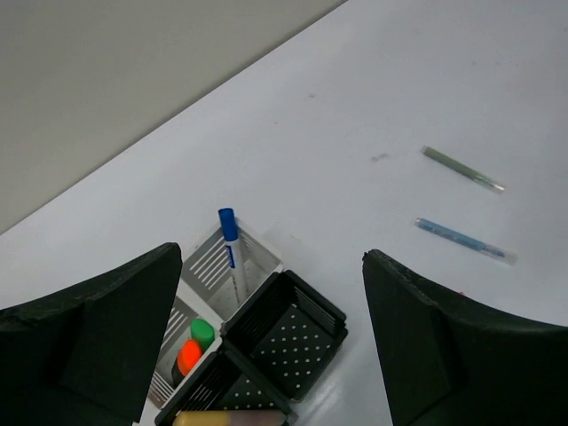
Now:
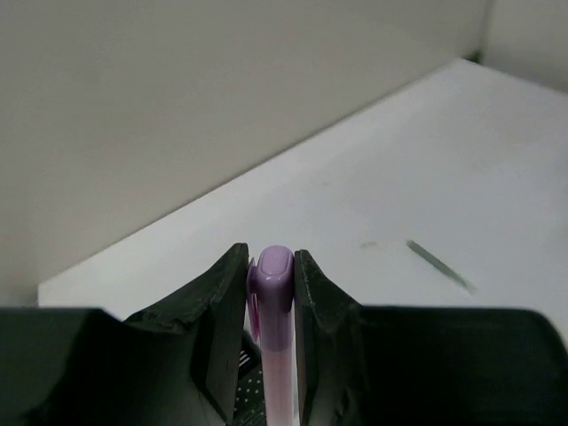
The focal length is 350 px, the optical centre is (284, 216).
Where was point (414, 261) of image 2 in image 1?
[433, 168]
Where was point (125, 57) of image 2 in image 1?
out of view
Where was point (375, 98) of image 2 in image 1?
out of view
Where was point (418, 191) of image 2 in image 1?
[417, 92]
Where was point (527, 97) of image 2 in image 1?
out of view
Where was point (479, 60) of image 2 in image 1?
out of view
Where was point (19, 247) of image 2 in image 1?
out of view
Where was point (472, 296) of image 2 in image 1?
[502, 196]
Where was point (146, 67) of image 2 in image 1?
out of view
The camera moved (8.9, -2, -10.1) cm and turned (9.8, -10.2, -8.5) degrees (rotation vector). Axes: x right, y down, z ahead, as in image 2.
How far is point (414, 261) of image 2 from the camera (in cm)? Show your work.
Same point in image 1: (433, 168)
Lens distortion: small
With the camera's turn undone = (433, 168) rotated by (-9.8, 10.2, 8.5) degrees = (514, 256)
Disparity in x = 514 - 414 = 100 px
Pixels from centre = 514 - 284 = 230 px
Depth = (focal length × move right - pixels from centre × move ahead) / disparity = (350 × 8.9 - 230 × (-10.1)) / 100 = (3115 - (-2323)) / 100 = 5438 / 100 = 54.4 cm
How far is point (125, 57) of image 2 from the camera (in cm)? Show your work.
Same point in image 1: out of view, so can't triangulate
Depth ≈ 50.6 cm
